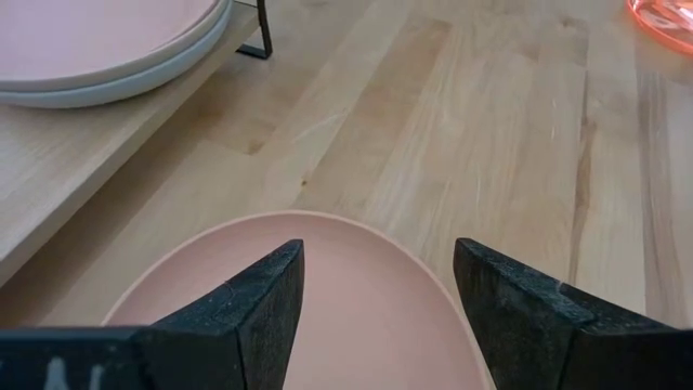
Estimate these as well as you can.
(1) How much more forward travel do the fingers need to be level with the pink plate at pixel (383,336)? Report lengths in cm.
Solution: 6
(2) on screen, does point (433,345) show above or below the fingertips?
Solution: below
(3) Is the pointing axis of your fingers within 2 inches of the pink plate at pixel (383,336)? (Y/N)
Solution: N
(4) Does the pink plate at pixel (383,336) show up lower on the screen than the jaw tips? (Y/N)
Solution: Y
